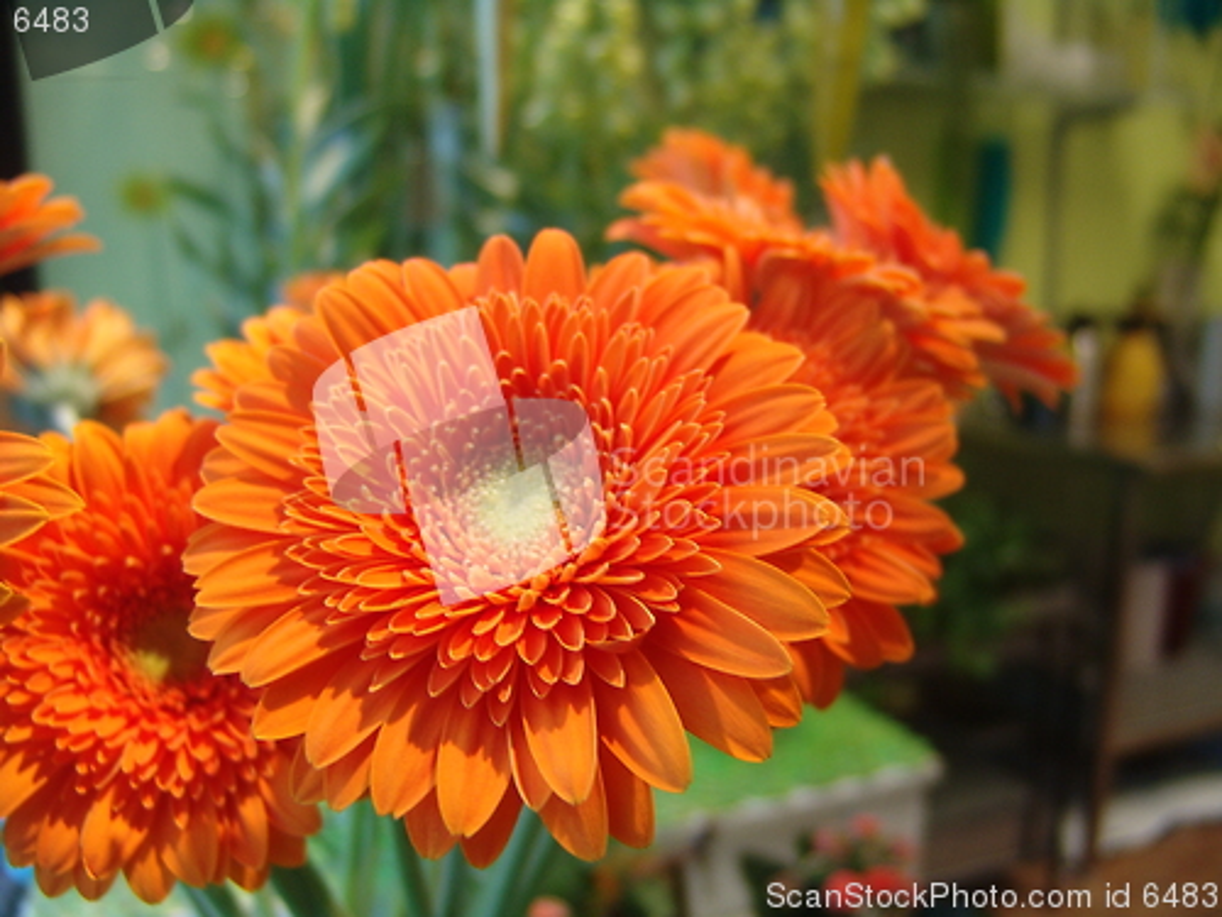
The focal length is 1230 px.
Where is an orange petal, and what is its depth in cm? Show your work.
Location: (643, 727)
Endpoints: (621, 661), (675, 791)
Span in pixels = √((675 − 621)² + (791 − 661)²) = 141 px
Physical span ≈ 2.4 cm
Depth = focal length × physical span / span in pixels = 1230 × 2.4 / 141 = 20.9 cm
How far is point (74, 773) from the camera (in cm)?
22.1
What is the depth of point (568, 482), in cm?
22.5
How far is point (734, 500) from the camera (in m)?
0.216
